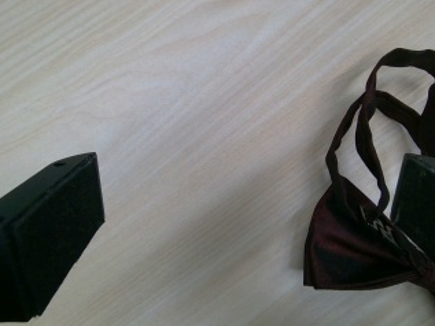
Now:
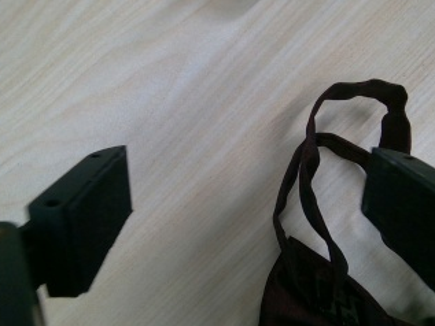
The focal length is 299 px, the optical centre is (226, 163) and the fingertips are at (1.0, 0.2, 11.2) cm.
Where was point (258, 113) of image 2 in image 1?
[321, 71]
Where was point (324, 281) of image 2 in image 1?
[369, 209]
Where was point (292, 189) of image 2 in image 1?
[349, 132]
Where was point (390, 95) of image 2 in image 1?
out of view
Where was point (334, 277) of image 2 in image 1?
[378, 207]
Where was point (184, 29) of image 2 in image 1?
out of view
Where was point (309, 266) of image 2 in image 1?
[355, 200]
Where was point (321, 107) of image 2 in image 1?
[379, 71]
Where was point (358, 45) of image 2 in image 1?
[415, 27]
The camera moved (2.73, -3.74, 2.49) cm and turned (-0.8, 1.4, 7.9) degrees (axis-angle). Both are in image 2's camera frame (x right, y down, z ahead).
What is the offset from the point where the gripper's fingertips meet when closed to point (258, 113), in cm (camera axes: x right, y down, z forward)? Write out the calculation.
In image 1: (321, 71)
Lens distortion: small
Corrected for the turn = (321, 71) rotated by (0.8, -1.4, -7.9) degrees = (300, 55)
Shift in y = 55 - 113 = -58 px
Pixels from centre = 55 - 163 = -108 px
Depth = (focal length · move down - pixels from centre · move ahead) / shift = (299 · (-3.74) - (-108) · 2.49) / (-58) = (-1118.26 - (-268.92)) / (-58) = -849.34 / (-58) = 14.6 cm
Right of the camera = (x - centre x) · depth / focal length = (258 - 226) · 14.6 / 299 = 1.6 cm
Down from the camera = (y - centre y) · depth / focal length = (113 - 163) · 14.6 / 299 = -2.4 cm
From the fingertips = (right, down, depth) - fingertips = (1.6, -2.4, 14.6) - (1.0, 0.2, 11.2) = (0.6, -2.6, 3.4) cm
Is that point where the fingertips would close? no
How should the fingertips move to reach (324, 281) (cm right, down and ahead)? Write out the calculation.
In image 1: (369, 209)
Lens distortion: small
Corrected for the turn = (369, 209) rotated by (0.8, -1.4, -7.9) degrees = (365, 185)
Shift in y = 185 - 281 = -96 px
Pixels from centre = 185 - 163 = 22 px
Depth = (focal length · move down - pixels from centre · move ahead) / shift = (299 · (-3.74) - 22 · 2.49) / (-96) = (-1118.26 - 54.78) / (-96) = -1173.04 / (-96) = 12.2 cm
Right of the camera = (x - centre x) · depth / focal length = (324 - 226) · 12.2 / 299 = 4.0 cm
Down from the camera = (y - centre y) · depth / focal length = (281 - 163) · 12.2 / 299 = 4.8 cm
From the fingertips = (right, down, depth) - fingertips = (4.0, 4.8, 12.2) - (1.0, 0.2, 11.2) = (3.0, 4.6, 1.0) cm
Is that point where the fingertips would close? no
